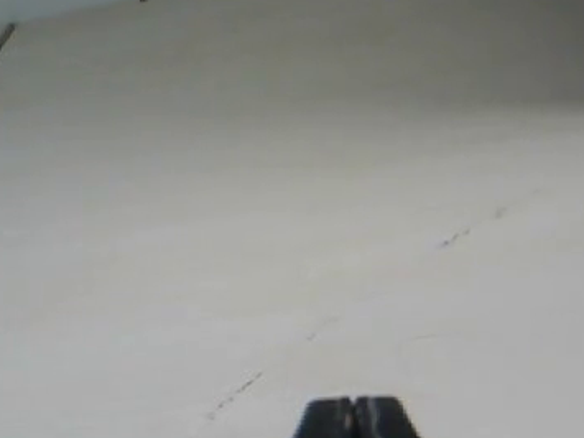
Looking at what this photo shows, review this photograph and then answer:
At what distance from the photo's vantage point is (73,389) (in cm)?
36.9

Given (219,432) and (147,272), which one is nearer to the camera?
(219,432)

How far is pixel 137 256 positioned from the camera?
43.0 cm

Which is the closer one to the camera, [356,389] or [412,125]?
[356,389]

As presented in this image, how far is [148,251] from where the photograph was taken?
430mm

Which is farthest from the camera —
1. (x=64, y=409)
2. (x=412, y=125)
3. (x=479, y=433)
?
(x=412, y=125)

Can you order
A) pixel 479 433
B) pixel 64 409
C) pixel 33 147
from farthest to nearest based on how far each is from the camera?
pixel 33 147 → pixel 64 409 → pixel 479 433

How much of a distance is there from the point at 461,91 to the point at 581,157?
94mm

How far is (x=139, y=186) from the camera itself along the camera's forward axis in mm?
480

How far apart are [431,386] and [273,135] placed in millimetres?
213

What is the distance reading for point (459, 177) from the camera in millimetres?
401

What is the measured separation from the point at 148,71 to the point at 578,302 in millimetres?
372

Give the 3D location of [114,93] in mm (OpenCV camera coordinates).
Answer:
(-124, -88, 580)

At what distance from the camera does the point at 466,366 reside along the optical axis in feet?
1.028

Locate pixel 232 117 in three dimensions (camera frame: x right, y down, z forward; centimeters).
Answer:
(-3.7, -6.3, 50.9)

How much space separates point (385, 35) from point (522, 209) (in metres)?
0.205

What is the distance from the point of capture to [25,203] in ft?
1.643

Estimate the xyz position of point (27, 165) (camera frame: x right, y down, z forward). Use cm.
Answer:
(-16.9, -3.4, 53.5)

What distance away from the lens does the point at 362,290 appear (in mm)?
362

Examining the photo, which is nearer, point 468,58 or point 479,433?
point 479,433

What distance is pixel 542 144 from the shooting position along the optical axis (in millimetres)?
402

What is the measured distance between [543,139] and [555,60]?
0.073 m
